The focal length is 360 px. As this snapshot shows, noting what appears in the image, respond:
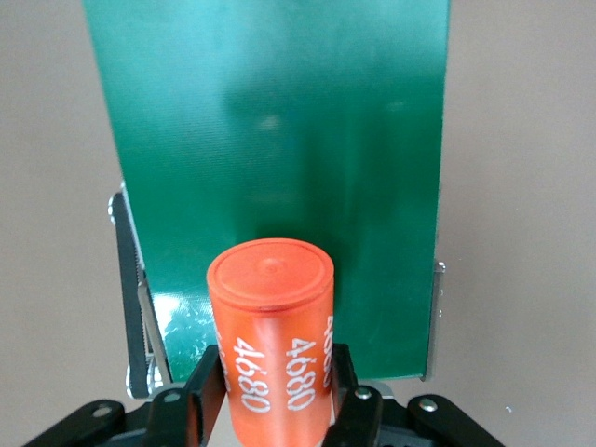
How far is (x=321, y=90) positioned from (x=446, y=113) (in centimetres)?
11.1

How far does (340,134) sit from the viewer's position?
6.29 inches

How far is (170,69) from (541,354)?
1.092ft

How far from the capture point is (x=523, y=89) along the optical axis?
0.22 metres

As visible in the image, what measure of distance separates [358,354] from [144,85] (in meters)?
0.17

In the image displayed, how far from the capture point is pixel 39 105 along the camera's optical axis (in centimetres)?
22.2

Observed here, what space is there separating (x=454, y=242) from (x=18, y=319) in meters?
0.33

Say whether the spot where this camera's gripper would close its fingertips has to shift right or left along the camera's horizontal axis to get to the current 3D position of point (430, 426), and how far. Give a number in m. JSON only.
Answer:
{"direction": "right", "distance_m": 0.046}

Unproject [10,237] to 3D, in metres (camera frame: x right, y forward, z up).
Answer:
(-0.204, 0.251, -0.007)

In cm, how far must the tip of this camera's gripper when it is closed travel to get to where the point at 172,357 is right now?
7.5

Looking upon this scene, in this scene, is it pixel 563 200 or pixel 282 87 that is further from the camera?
pixel 563 200

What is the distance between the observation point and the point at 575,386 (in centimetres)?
30.2

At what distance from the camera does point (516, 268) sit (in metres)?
0.26

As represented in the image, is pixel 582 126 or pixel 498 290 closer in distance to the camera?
pixel 582 126

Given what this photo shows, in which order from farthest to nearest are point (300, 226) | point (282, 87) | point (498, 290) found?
point (498, 290)
point (300, 226)
point (282, 87)

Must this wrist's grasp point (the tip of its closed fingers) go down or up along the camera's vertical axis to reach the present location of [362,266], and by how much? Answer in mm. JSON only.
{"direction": "up", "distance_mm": 42}

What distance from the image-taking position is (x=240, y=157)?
0.16 metres

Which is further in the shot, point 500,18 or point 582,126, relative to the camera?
point 582,126

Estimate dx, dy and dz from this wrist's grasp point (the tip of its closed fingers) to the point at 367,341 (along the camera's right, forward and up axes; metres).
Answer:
(0.047, 0.036, -0.001)

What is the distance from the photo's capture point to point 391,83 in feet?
0.50

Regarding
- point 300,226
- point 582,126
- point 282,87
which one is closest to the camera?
point 282,87

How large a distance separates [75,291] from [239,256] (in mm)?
199

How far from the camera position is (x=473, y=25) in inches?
8.21

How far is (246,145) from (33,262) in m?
0.20

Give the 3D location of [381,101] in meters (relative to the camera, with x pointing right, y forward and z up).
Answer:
(0.034, 0.154, 0.054)

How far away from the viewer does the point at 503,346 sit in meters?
0.29

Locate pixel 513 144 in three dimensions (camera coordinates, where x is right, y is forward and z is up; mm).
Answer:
(138, 233, 54)
